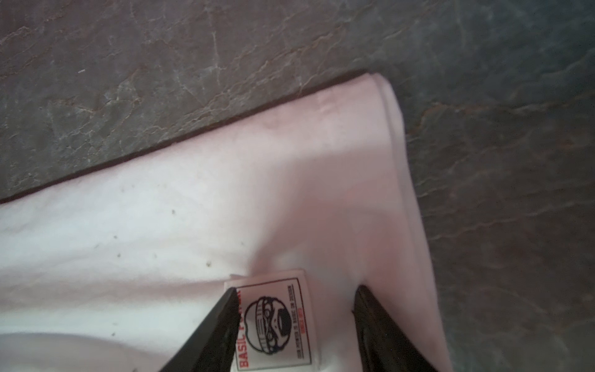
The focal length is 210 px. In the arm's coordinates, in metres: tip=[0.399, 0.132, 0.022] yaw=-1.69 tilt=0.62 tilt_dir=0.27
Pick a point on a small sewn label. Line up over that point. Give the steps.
Small sewn label: pixel (276, 321)
Where the gripper would land: (294, 295)
Error right in the image ≈ -0.008 m
Error up in the image ≈ -0.012 m
Image right, in the arm's axes = (cos(yaw), sin(yaw)) = (cos(-1.69), sin(-1.69)) = (-0.119, -0.993)
Image up, in the arm's axes = (-sin(yaw), cos(yaw)) = (0.993, -0.119)
Move = error right × image right + error up × image up = -0.008 × (-0.119, -0.993) + (-0.012) × (0.993, -0.119) = (-0.011, 0.009) m
Target = tip + move = (0.399, 0.132) + (-0.011, 0.009) = (0.388, 0.141) m
Length of the move = √((-0.011)² + 0.009²) = 0.014 m
Lined up before the move (within 0.02 m)? 0.014 < 0.02, so yes
